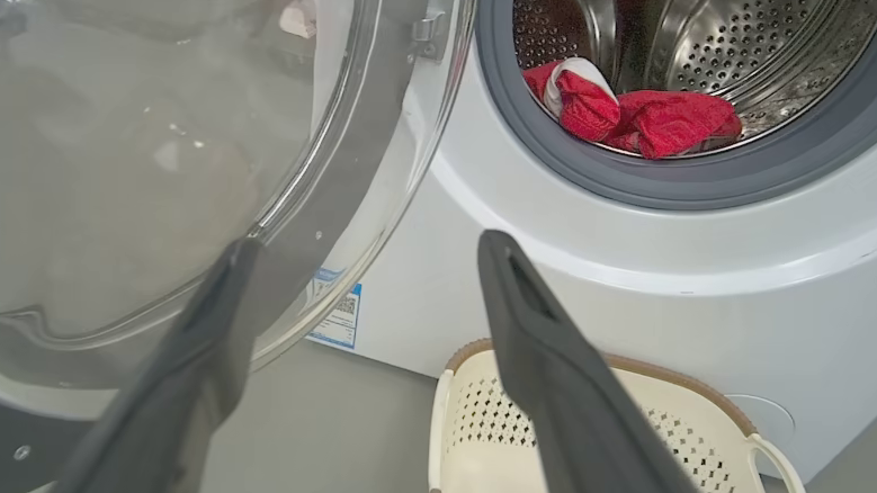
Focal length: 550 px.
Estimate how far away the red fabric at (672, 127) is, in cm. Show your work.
Real size ≈ 5.7 cm
Opposite edges: (671, 154), (674, 91)
Size in the image = √((674 − 671)² + (154 − 91)²) = 63 px
Depth = focal length × real size / size in the image = 550 × 5.7 / 63 = 49.8 cm
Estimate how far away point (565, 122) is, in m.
0.520
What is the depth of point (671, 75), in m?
0.732
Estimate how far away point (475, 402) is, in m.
0.561
